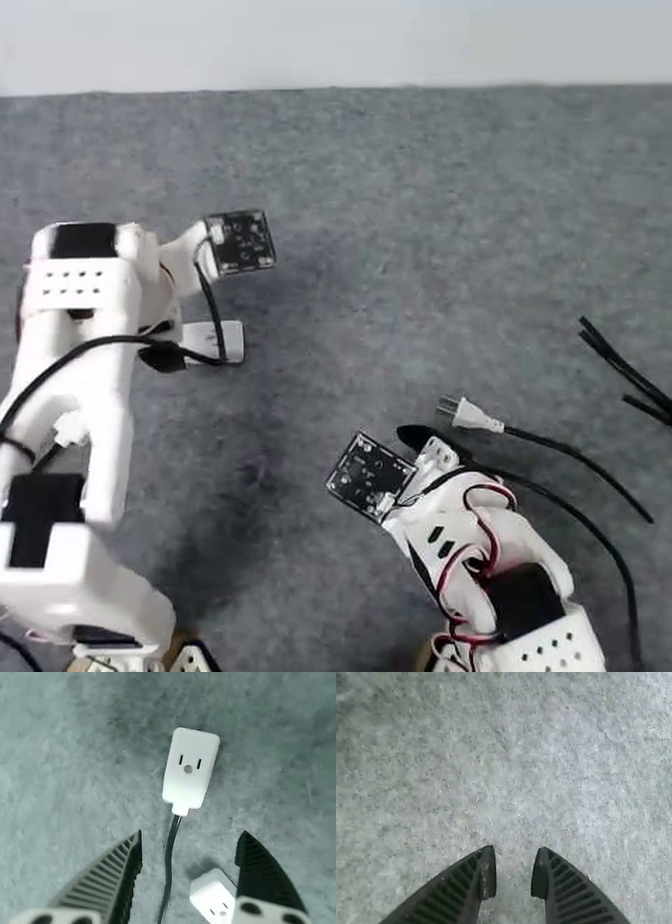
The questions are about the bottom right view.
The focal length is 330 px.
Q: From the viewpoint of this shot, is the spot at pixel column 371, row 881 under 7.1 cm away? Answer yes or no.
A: no
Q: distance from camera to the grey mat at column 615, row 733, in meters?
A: About 0.237 m.
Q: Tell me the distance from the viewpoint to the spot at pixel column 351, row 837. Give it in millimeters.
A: About 148 mm from the camera.
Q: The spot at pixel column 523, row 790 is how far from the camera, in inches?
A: Approximately 7.5 in.
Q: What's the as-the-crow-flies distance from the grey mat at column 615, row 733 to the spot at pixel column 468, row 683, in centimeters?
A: Close to 11.1 cm.
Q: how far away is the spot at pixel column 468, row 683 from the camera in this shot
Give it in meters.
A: The depth is 0.192 m.
